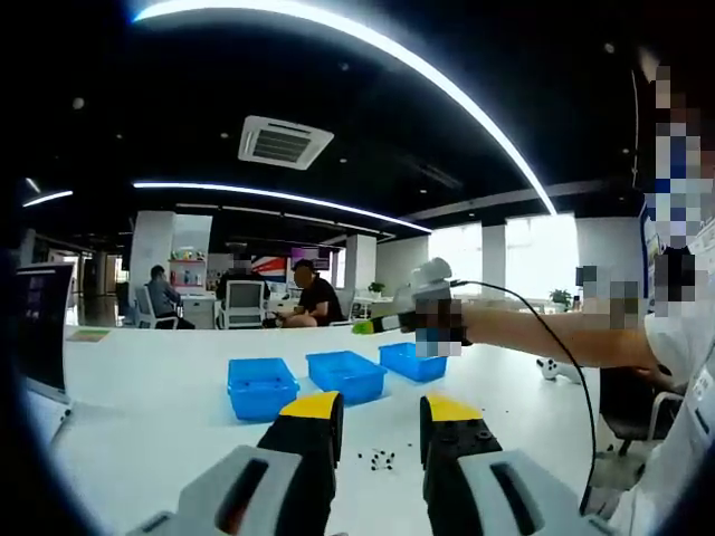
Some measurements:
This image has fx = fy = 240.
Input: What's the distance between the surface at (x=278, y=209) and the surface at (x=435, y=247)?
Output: Roughly 371.1cm.
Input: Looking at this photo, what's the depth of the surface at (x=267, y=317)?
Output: Roughly 253.4cm.
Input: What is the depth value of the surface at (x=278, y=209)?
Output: Roughly 449.6cm.
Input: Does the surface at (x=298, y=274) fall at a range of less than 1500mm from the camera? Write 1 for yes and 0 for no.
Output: 0
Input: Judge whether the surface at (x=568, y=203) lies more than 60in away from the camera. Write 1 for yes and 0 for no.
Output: 1
